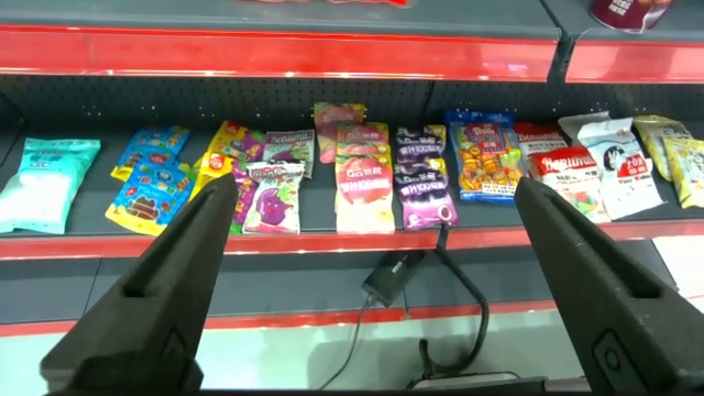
### camera to point (474,172) distance pls
1) 74.6 centimeters 2) 39.2 centimeters
1)

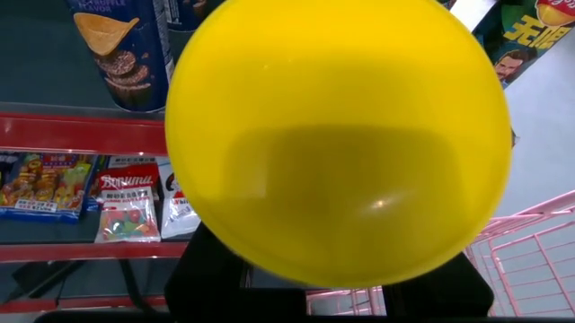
### camera to point (23,133) distance pls
1) 61.2 centimeters 2) 28.9 centimeters 3) 42.1 centimeters 4) 19.9 centimeters
2)

